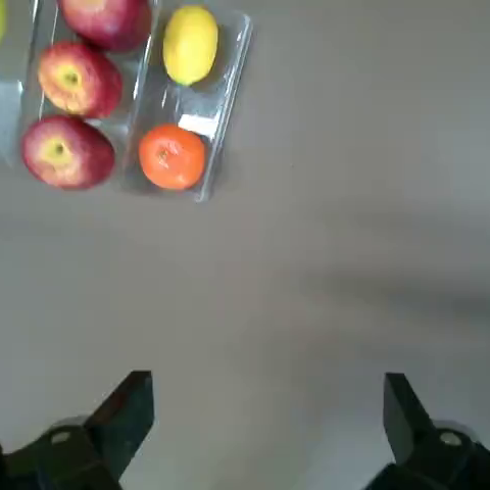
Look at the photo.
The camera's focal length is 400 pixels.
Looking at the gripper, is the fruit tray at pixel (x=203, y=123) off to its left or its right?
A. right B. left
B
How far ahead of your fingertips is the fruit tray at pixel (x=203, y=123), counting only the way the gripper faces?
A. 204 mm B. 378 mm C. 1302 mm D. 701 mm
B
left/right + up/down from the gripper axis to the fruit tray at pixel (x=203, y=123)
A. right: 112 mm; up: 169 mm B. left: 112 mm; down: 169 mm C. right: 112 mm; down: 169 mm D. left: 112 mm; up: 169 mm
D
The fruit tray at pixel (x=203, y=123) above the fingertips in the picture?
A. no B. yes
B
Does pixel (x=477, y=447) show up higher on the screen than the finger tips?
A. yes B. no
B
